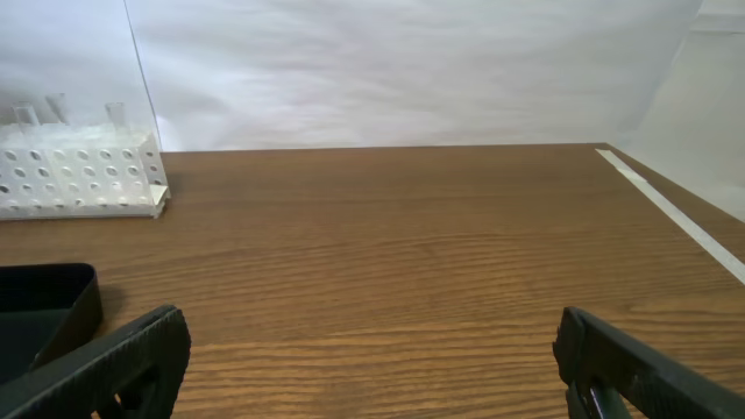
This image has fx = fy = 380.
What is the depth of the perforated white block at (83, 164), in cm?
41.4
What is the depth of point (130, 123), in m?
0.55
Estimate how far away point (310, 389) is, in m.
0.27
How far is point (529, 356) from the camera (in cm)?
29.6
